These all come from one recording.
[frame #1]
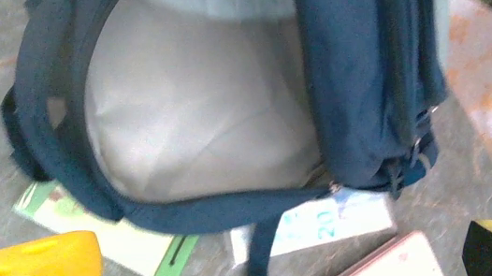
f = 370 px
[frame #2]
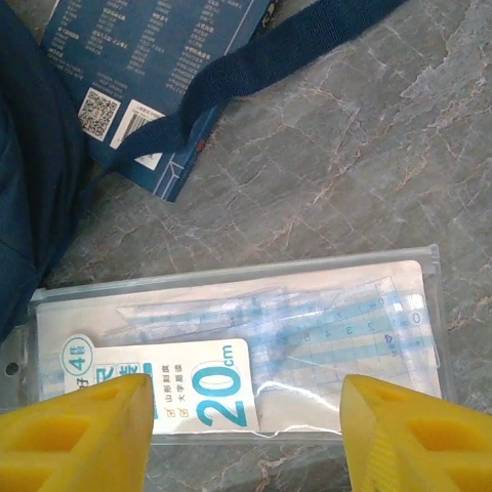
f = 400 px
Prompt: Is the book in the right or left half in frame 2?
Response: left

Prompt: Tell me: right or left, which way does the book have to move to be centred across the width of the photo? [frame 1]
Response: right

